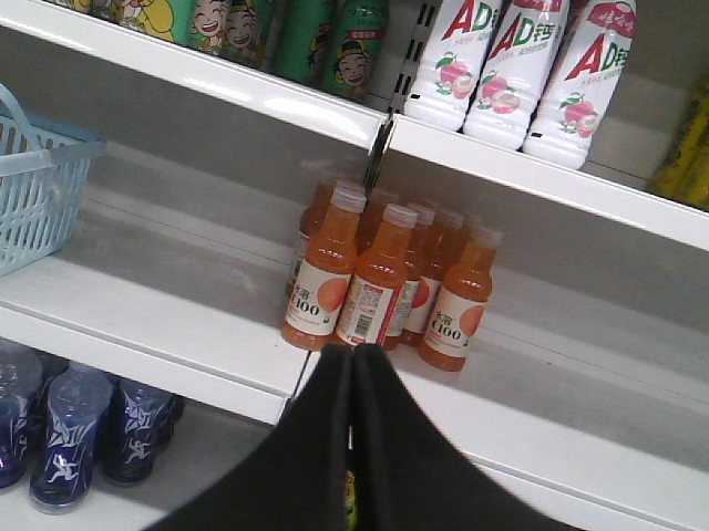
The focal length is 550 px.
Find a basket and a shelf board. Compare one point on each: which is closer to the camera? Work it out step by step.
Basket: pixel (45, 155), depth ≈ 57.2 cm
Shelf board: pixel (343, 121), depth ≈ 47.7 cm
Comparison: 47.7 < 57.2
Closer: shelf board
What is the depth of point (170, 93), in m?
0.829
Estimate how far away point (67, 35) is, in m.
0.472
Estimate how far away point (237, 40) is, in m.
0.658
